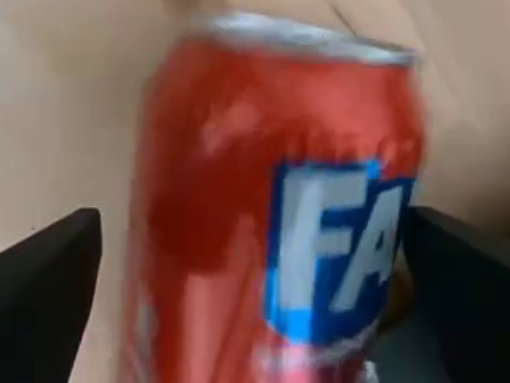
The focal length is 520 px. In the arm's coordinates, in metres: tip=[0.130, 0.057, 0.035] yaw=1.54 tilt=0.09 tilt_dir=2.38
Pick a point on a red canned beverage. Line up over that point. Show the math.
Red canned beverage: at (279, 230)
Where the gripper would land: (263, 225)
Error right in the picture ≈ 0.002 m
Error up in the picture ≈ 0.001 m
Picture right, in the arm's axes = (cos(yaw), sin(yaw)) = (cos(1.54), sin(1.54)) = (0.031, 1.000)
Picture up, in the arm's axes = (-sin(yaw), cos(yaw)) = (-1.000, 0.031)
Move = error right · picture right + error up · picture up = 0.002 · (0.031, 1.000) + 0.001 · (-1.000, 0.031) = (-0.001, 0.002) m
New position = tip + move = (0.130, 0.057) + (-0.001, 0.002) = (0.129, 0.059) m
Distance to move = √((-0.001)² + 0.002²) = 0.002 m
Lined up before the move (within 0.02 m)? 0.002 < 0.02, so yes
